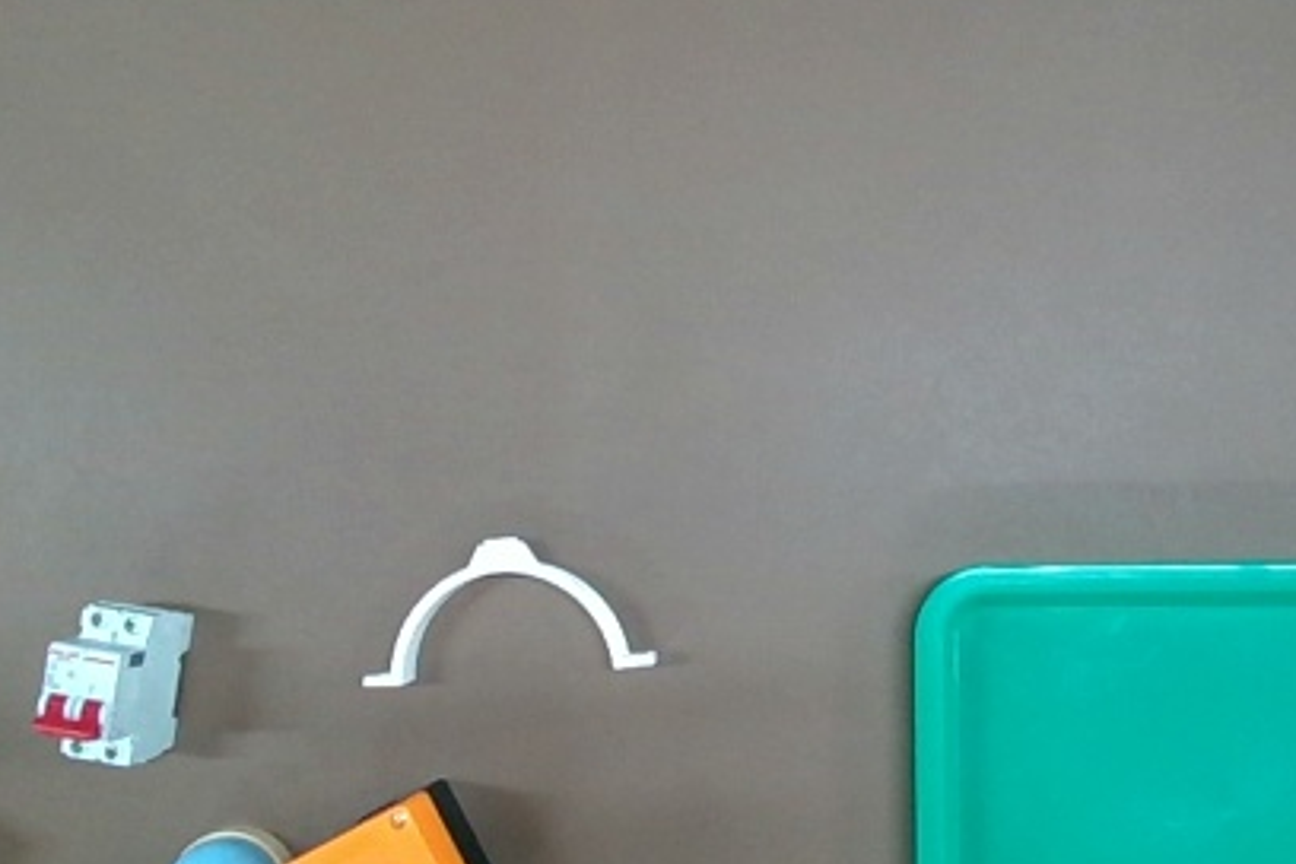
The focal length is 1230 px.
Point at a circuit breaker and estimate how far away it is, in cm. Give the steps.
Position in the image: (119, 681)
Edges: (99, 761), (124, 604)
Size in pixels = √((124 − 99)² + (761 − 604)²) = 159 px
Physical size ≈ 7.8 cm
Distance = focal length × physical size ÷ size in pixels = 1230 × 7.8 ÷ 159 = 60.3 cm
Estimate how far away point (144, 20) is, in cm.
65.1
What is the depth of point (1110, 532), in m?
0.643
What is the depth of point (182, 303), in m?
0.652
